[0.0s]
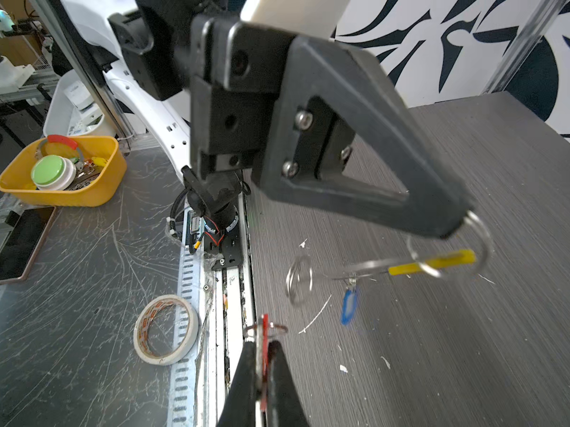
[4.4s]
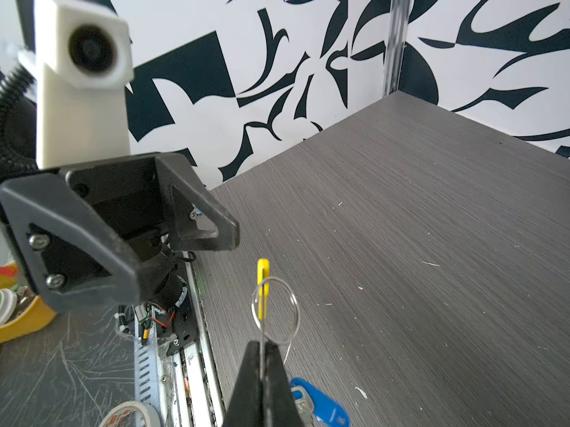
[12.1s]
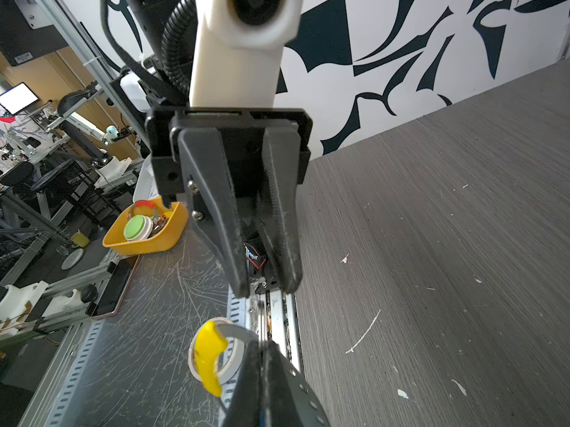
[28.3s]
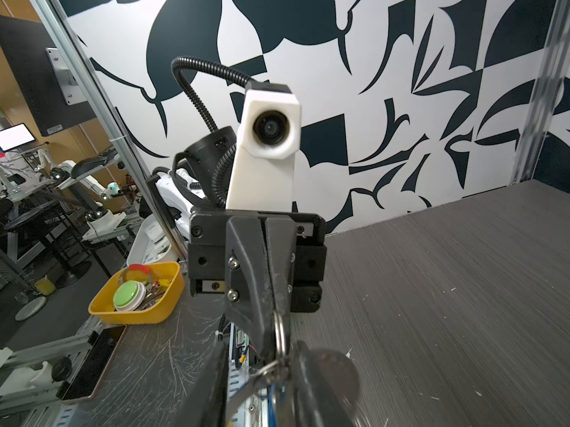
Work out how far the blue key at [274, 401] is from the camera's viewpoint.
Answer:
About 6.5 cm.
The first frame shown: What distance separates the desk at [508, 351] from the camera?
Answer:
About 36.3 cm.
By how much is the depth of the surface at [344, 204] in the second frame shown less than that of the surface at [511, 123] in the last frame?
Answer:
17.9 cm.
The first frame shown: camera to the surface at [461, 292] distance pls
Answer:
About 40.5 cm.
